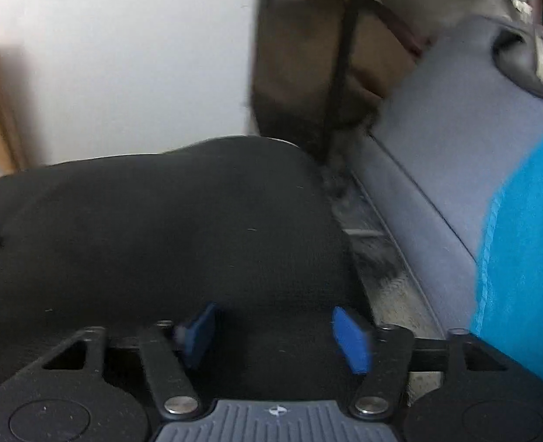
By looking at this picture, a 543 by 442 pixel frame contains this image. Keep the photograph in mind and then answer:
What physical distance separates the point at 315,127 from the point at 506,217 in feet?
1.34

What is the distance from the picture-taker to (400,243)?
11.74 inches

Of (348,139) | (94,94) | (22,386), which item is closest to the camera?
(22,386)

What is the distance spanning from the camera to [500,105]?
24.0 centimetres

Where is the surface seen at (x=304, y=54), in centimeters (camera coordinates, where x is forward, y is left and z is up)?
(45.8, -4.9, 25.8)

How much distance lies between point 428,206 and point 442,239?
42 mm

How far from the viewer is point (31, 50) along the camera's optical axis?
17.5 cm

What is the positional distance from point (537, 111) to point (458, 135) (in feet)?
0.30

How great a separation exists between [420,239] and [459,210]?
0.149 feet

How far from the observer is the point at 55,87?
7.85 inches

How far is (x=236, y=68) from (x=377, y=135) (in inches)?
9.25

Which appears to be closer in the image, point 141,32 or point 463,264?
point 141,32

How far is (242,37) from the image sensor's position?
0.21 metres

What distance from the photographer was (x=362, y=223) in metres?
0.35

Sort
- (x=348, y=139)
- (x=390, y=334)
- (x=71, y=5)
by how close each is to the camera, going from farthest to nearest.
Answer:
(x=348, y=139)
(x=71, y=5)
(x=390, y=334)

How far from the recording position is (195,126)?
248mm

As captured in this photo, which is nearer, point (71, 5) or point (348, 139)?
point (71, 5)

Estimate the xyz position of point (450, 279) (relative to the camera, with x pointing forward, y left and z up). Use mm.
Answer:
(228, -142, -46)

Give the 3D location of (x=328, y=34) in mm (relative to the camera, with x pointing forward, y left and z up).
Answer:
(461, -90, 303)

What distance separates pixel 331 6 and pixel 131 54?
0.48m

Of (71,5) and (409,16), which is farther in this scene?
(409,16)

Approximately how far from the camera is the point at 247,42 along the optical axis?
21.2 centimetres

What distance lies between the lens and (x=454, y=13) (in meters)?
0.41
